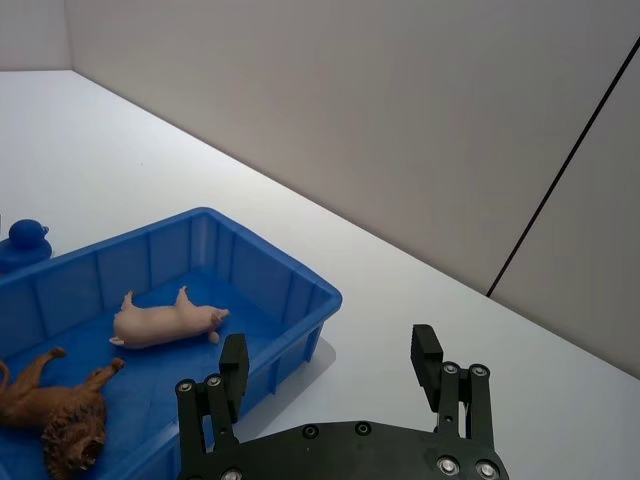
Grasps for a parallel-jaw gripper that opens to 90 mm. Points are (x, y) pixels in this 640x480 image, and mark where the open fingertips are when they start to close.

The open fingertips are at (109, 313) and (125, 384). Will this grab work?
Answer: No

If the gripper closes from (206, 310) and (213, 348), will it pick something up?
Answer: Yes

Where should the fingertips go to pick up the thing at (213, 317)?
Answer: [[158, 302], [184, 365]]

